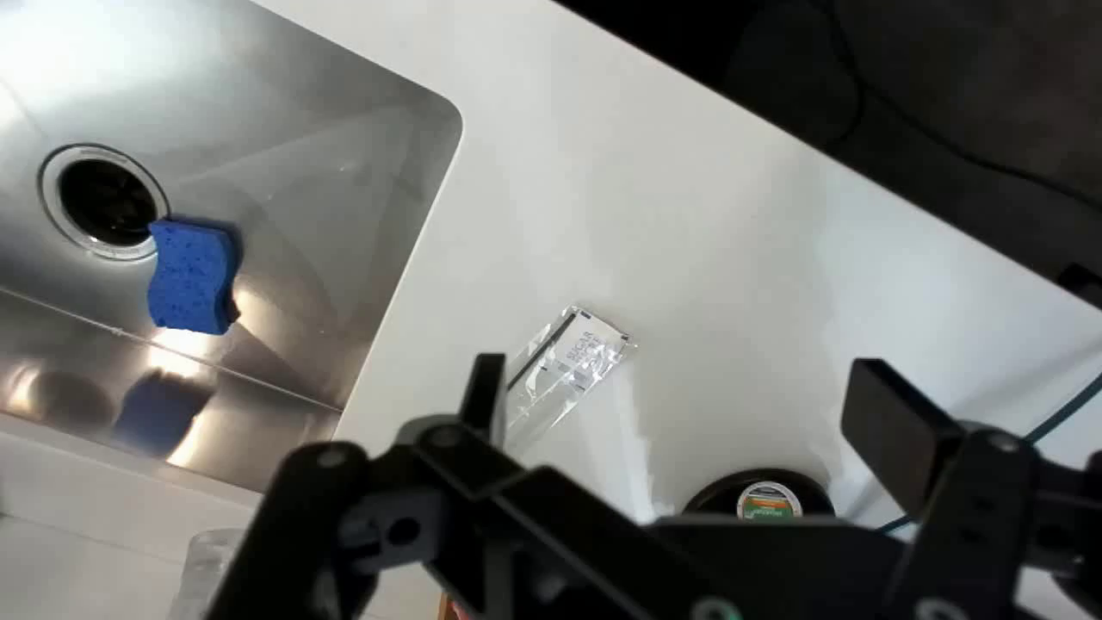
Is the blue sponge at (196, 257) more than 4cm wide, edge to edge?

Yes.

